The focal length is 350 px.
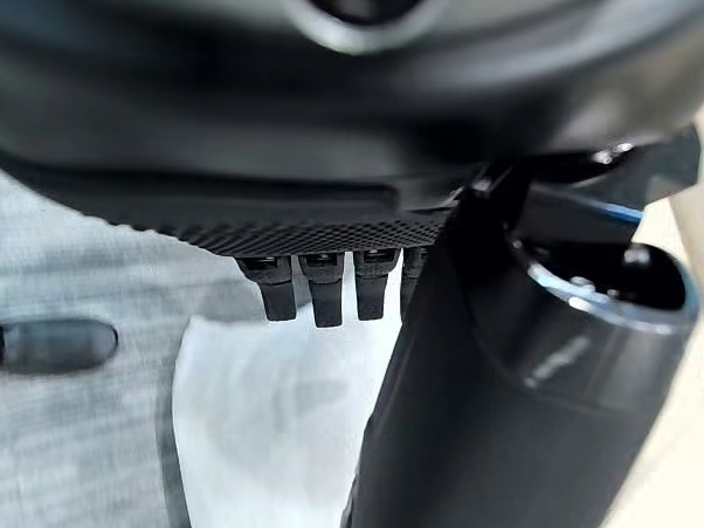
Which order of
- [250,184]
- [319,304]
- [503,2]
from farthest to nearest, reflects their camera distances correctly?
[319,304]
[250,184]
[503,2]

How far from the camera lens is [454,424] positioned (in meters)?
0.062

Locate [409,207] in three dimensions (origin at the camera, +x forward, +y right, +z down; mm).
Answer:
(73, 12, -12)

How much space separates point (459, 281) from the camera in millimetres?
60

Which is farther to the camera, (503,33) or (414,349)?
(414,349)

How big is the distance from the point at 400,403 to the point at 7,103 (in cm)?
8.0

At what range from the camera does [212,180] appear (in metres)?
0.061

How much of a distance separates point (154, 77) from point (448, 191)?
4.8 centimetres

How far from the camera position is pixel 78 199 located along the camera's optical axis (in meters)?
0.064

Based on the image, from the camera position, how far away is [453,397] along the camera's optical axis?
6.1cm

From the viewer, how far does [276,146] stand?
0.056m

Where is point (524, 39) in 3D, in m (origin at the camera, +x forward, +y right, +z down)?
(0.044, 0.021, -0.028)

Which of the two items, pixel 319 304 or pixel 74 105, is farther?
pixel 319 304

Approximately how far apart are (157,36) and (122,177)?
0.085ft

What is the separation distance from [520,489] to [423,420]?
19mm

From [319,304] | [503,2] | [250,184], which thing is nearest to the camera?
[503,2]

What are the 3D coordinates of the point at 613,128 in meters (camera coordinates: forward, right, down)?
(0.053, 0.039, -0.020)

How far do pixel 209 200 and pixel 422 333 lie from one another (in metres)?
0.047

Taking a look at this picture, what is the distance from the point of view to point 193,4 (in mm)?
41

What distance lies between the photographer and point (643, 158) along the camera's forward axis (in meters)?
0.057

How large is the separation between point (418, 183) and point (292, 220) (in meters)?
0.029

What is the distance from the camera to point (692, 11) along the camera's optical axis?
4.1cm
